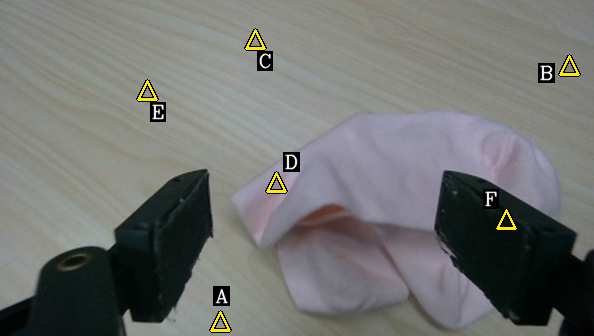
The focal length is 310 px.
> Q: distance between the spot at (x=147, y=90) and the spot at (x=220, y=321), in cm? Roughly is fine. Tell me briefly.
My estimate is 16 centimetres.
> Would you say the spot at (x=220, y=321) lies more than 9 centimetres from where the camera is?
Yes
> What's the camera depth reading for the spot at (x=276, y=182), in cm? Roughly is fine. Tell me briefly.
I'd estimate 17 centimetres.
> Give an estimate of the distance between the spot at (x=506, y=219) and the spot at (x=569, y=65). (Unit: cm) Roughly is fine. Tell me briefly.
Best guess: 20 centimetres.
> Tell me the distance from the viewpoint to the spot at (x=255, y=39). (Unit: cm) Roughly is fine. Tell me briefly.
Somewhere near 22 centimetres.
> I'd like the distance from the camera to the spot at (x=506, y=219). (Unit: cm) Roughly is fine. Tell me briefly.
It's 7 centimetres away.
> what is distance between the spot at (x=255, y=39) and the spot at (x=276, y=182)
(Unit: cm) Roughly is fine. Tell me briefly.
About 12 centimetres.
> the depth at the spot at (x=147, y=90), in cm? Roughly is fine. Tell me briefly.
The spot at (x=147, y=90) sits about 22 centimetres away.
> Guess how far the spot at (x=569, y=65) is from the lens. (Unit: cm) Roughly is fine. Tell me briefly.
It's 20 centimetres away.
